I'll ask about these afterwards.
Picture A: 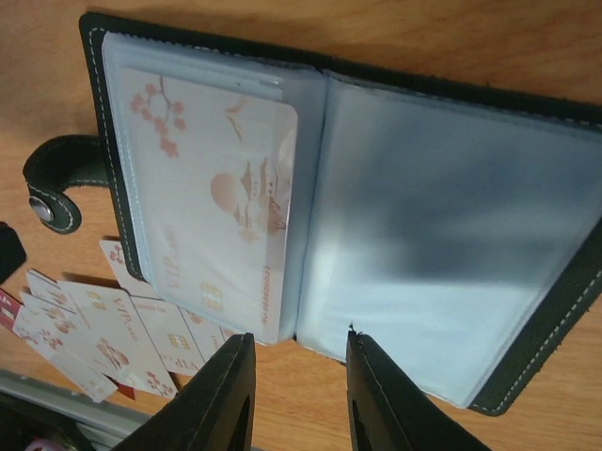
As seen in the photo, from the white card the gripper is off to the right.
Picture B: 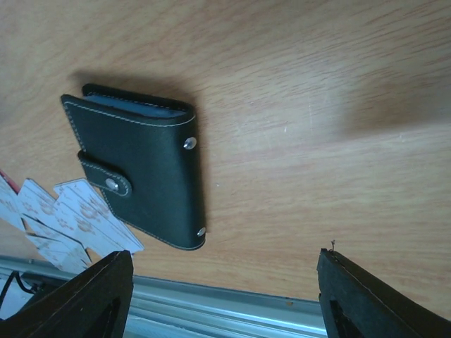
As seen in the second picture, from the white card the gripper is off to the right.
